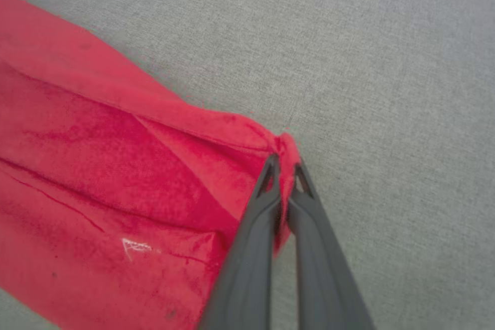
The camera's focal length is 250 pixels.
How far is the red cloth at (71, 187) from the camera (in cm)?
16.0
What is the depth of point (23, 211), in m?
0.148
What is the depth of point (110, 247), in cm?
14.4
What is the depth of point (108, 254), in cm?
14.4
